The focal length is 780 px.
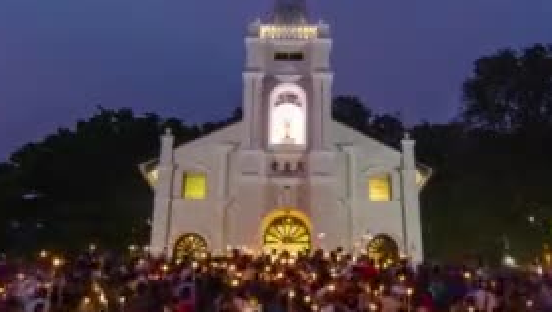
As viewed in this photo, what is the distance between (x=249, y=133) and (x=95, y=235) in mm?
15958

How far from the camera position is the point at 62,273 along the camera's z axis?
55.4 ft

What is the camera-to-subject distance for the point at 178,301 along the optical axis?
13.5 m

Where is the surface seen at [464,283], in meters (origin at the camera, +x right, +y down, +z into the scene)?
(4.09, 2.76, 16.82)

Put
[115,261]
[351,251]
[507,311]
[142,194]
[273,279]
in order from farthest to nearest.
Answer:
[142,194] → [351,251] → [115,261] → [273,279] → [507,311]

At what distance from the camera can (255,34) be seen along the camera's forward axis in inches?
1629

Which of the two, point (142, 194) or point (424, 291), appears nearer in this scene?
point (424, 291)

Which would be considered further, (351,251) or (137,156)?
(137,156)

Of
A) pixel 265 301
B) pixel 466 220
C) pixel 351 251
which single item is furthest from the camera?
pixel 466 220

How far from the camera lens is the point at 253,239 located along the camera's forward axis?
127 ft

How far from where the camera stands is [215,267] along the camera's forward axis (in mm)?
23209

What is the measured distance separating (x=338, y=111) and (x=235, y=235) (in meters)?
30.5

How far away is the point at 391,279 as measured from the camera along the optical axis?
18.6 metres

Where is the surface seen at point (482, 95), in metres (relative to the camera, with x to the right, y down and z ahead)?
(10.88, -3.17, 41.16)

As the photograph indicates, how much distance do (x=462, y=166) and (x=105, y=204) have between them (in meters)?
23.9

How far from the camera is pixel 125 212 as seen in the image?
170 feet

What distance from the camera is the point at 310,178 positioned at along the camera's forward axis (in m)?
38.8

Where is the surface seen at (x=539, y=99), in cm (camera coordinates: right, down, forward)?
(1360, -290, 4023)

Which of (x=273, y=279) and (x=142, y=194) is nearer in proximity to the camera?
(x=273, y=279)

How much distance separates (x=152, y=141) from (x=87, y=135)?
4710 millimetres

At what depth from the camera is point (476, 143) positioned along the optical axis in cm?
4079

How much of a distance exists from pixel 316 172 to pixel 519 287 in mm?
21863

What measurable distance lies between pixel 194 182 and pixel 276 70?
731 centimetres
